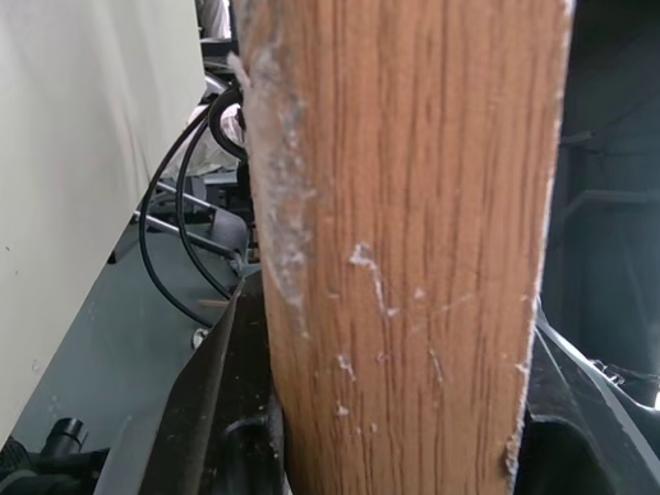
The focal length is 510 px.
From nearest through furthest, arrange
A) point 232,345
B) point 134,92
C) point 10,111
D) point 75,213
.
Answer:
point 232,345 < point 10,111 < point 75,213 < point 134,92

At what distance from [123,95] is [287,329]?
32.8cm

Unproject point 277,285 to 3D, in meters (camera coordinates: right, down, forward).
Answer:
(-0.006, 0.004, 0.054)

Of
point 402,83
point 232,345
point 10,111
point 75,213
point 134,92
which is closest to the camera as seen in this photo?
point 402,83

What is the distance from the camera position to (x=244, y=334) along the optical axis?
0.228ft

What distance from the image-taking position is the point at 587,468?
56 millimetres

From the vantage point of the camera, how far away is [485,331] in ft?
0.173

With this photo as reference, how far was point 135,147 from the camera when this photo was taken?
353mm

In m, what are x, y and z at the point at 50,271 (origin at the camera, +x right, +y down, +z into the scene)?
(-0.130, 0.011, 0.231)

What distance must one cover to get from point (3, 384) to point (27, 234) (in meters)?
0.064

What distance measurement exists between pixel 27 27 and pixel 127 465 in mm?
223

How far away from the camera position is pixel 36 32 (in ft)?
0.755

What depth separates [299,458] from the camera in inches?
2.36

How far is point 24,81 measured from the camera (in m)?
0.219

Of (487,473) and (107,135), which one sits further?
(107,135)

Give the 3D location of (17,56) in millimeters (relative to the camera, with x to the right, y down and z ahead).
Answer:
(-135, -83, 214)

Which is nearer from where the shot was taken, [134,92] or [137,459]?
[137,459]

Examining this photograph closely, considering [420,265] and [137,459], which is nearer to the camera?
[420,265]

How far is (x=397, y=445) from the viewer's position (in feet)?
0.185

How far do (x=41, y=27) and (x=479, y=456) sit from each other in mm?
267

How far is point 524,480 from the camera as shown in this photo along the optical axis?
2.39 inches

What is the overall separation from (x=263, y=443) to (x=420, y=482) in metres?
0.019

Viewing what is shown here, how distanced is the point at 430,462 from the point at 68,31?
0.949 feet
